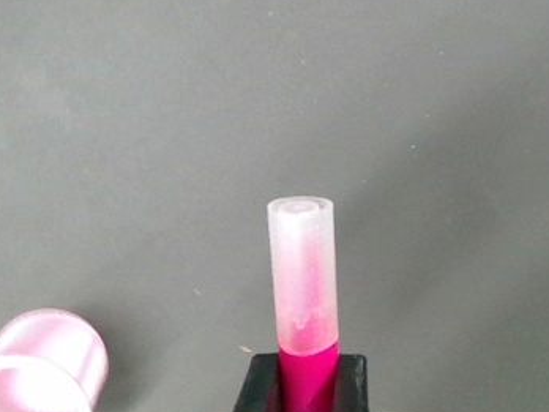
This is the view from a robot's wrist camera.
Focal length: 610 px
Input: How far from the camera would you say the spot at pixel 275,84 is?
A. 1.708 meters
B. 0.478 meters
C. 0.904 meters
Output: B. 0.478 meters
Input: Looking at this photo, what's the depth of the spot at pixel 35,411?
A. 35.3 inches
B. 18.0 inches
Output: B. 18.0 inches
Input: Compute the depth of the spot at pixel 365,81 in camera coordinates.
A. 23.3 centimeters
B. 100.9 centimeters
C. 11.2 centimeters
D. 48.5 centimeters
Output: D. 48.5 centimeters
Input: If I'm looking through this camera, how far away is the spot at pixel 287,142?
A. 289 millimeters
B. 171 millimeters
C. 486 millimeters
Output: C. 486 millimeters
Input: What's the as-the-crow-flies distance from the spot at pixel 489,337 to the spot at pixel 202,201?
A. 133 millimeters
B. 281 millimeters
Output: B. 281 millimeters
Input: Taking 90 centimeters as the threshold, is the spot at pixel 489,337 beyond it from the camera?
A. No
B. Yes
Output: A. No
